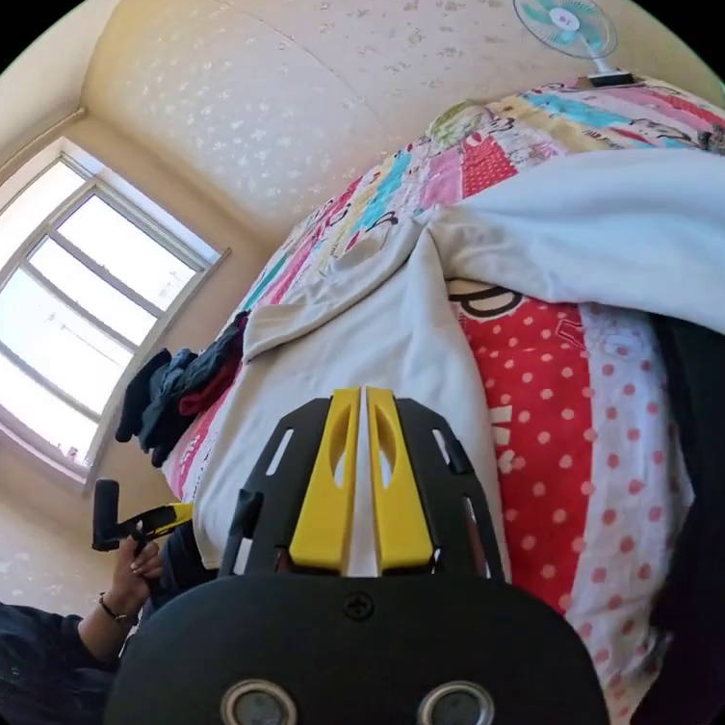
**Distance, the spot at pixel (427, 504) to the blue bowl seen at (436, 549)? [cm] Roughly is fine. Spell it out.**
blue bowl not found

**If you stretched a string from the spot at pixel (291, 379) straight to the spot at pixel (244, 246), how long would it be? [cm] Roughly is fine. Spell it out.**
one hundred ninety-one centimetres

**Depth estimate for the spot at pixel (494, 422), please. [cm] Roughly is fine. Spell it out.**
seventeen centimetres

**Where in the image can you see the bedspread?**
(531, 389)

**Where in the image can you see the sweatshirt?**
(358, 349)

